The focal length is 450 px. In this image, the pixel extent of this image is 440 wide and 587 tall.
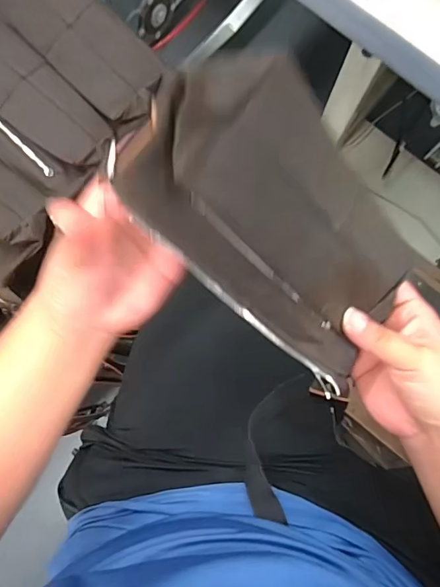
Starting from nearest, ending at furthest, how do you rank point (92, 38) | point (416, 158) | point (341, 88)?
1. point (92, 38)
2. point (341, 88)
3. point (416, 158)

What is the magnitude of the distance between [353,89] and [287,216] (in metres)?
0.669

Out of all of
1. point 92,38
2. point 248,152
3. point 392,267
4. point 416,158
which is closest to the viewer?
point 248,152

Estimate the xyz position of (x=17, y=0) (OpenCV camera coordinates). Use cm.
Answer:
(-21.7, -31.4, 48.2)

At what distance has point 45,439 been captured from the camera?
0.328 metres

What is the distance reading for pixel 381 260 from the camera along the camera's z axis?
1.071ft

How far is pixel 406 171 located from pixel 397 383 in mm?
861

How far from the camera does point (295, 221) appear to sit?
10.55 inches

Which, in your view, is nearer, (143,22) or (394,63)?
(394,63)

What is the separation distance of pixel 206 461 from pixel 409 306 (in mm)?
238

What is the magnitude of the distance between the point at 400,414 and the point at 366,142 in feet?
2.910

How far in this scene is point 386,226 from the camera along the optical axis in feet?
1.031

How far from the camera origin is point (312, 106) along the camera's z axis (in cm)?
24.4

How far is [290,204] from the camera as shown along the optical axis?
261 mm

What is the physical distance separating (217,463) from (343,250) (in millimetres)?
253

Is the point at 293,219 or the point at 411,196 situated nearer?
the point at 293,219

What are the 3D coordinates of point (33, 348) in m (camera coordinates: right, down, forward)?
(-0.131, 0.038, 0.317)

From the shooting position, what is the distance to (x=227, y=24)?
0.573 m

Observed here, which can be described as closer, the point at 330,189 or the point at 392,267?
the point at 330,189

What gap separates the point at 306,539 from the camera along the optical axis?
1.205 feet

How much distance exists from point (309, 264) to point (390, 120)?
0.938 metres

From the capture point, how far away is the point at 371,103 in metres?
1.046

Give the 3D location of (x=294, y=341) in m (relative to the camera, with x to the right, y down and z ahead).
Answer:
(0.054, 0.035, 0.327)
